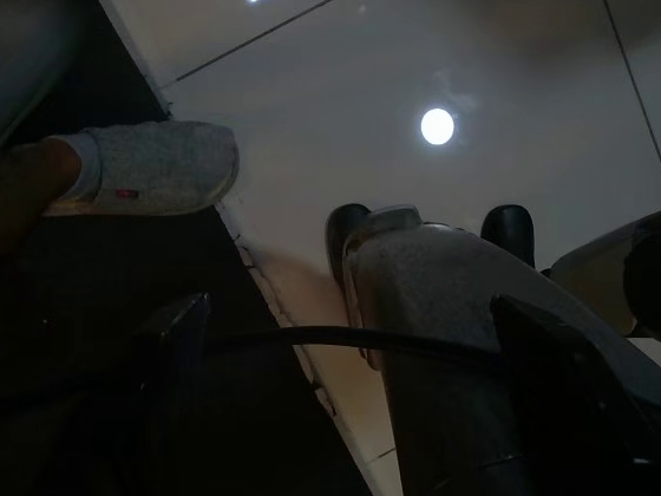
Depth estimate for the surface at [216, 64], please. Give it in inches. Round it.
The distance between the lens and the surface at [216, 64] is 23 inches.
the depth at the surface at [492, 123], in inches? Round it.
From the viewpoint of this photo, the surface at [492, 123] is 24 inches away.
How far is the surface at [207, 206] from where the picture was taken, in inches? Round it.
From the viewpoint of this photo, the surface at [207, 206] is 22 inches away.
